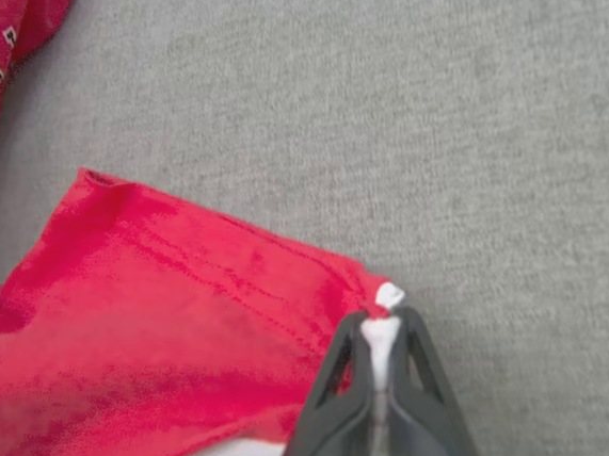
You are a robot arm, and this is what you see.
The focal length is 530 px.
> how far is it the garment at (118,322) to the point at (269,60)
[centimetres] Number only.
8.8
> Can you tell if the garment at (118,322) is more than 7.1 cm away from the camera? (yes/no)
Yes
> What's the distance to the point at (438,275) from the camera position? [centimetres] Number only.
11.3
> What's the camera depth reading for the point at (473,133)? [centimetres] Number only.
12.0
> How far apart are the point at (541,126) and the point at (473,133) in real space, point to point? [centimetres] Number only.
1.5
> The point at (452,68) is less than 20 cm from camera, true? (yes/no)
Yes
